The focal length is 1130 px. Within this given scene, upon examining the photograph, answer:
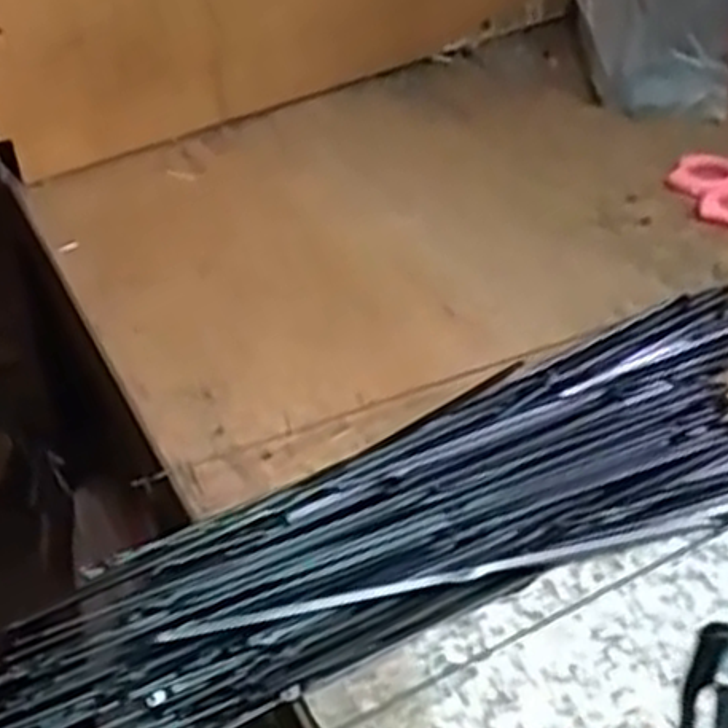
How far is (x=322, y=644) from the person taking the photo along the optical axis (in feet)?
1.308

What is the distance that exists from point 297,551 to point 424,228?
24.5 centimetres

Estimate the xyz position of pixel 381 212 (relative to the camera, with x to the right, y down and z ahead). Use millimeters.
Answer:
(9, -82, 615)

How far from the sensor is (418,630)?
40.9 centimetres

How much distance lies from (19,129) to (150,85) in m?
0.082

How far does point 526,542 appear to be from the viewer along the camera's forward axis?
43.5cm

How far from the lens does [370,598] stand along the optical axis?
40.9 cm

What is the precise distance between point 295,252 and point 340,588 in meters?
0.229

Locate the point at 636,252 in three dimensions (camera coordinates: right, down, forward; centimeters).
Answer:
(13.9, -5.9, 60.5)

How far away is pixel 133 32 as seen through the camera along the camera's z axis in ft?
2.031

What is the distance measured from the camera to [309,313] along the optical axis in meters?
0.569

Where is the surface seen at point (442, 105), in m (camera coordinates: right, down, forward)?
(0.047, -0.159, 0.697)

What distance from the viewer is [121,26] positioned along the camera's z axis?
61.2 centimetres

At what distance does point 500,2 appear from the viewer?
2.453ft

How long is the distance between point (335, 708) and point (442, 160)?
1.163 feet

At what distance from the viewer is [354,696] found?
394 millimetres

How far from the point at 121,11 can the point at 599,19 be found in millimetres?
275

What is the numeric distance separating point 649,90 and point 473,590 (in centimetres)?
38.2
